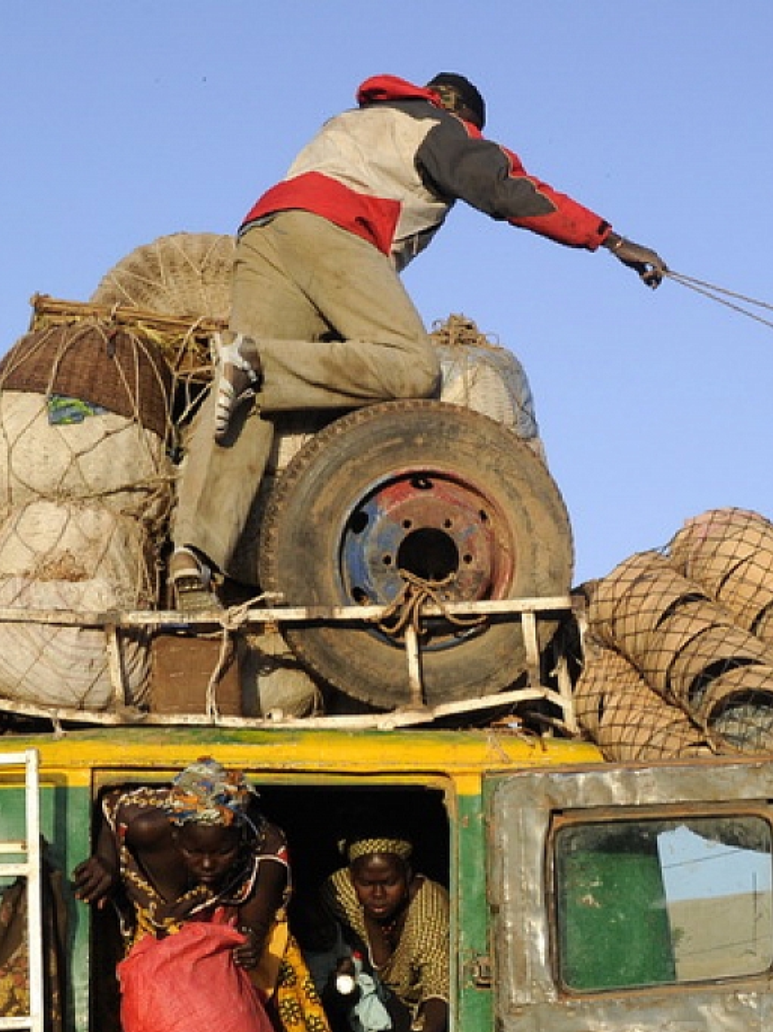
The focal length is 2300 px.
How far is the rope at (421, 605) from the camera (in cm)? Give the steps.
Endpoints: (378, 620), (485, 620)
Physical size ≈ 34.1 cm
Size in pixels = 485 − 378 = 107 px
Distance = focal length × physical size / size in pixels = 2300 × 34.1 / 107 = 733.0 cm
